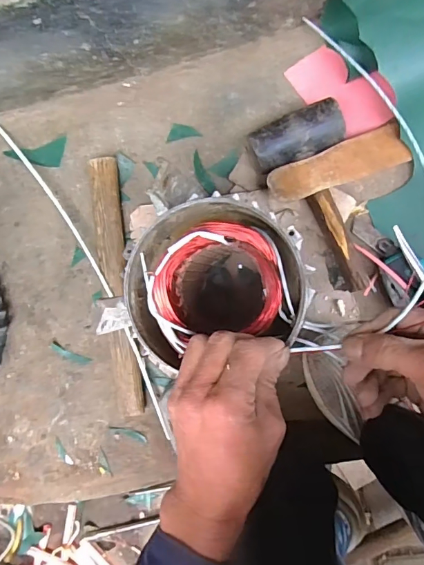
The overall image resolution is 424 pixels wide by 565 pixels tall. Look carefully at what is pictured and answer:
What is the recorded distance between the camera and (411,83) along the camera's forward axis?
43.5cm

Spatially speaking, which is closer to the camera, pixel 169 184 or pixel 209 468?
pixel 209 468

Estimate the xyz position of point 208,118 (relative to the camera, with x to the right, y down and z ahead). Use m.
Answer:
(-0.004, -0.207, 0.542)

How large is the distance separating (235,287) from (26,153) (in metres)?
0.332

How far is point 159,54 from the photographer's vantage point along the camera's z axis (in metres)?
0.519

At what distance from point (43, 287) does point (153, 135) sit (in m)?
0.246

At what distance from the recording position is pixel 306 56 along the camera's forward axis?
53.0 cm

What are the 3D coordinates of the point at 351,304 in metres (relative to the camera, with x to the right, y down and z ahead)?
(0.162, 0.026, 0.500)

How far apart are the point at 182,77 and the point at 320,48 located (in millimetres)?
173

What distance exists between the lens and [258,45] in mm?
539

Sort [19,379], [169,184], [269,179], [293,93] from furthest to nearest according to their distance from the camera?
1. [19,379]
2. [293,93]
3. [269,179]
4. [169,184]

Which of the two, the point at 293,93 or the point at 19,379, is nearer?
the point at 293,93

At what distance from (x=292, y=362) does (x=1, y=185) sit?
1.483 feet

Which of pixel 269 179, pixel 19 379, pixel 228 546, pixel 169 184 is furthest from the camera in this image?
pixel 19 379

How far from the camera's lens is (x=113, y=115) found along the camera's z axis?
1.845ft

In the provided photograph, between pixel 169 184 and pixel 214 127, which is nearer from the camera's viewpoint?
pixel 169 184

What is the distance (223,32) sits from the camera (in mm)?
501

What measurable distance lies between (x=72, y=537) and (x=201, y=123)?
0.705 m

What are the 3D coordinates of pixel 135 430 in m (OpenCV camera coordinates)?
(-0.099, 0.192, 0.557)

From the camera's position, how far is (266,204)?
0.516m

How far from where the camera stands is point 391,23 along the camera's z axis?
42.4 cm

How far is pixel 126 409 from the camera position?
1.761 feet

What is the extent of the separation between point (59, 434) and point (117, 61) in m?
0.477
